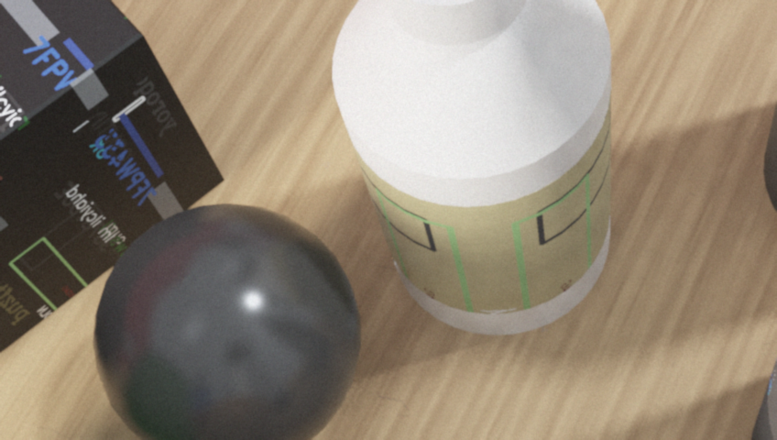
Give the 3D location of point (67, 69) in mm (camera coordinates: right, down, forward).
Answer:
(-79, -37, 306)

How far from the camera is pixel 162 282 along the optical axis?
287 millimetres

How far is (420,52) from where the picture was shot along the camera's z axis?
251 mm

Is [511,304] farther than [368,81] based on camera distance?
Yes

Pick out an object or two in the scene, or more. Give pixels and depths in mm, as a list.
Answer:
- ball (227,329): 281 mm

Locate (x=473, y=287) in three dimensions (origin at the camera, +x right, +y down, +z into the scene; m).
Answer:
(0.021, 0.017, 0.312)

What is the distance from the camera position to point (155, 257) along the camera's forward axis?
29.2 centimetres

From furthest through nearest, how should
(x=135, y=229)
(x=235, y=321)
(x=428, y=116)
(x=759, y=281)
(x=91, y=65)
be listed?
(x=135, y=229) → (x=759, y=281) → (x=91, y=65) → (x=235, y=321) → (x=428, y=116)

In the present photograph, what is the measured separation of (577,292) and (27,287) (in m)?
0.15

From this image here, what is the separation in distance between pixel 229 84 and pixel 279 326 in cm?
12.8

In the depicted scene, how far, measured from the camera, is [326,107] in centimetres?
38.1

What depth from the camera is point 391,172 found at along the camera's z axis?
0.27 m

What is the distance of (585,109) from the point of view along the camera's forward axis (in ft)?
0.86

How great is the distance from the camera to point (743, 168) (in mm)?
350

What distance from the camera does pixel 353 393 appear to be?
1.108ft

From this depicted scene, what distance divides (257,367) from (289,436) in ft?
0.08

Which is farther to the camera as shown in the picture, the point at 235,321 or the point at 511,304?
the point at 511,304

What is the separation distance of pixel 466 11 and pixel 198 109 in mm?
169
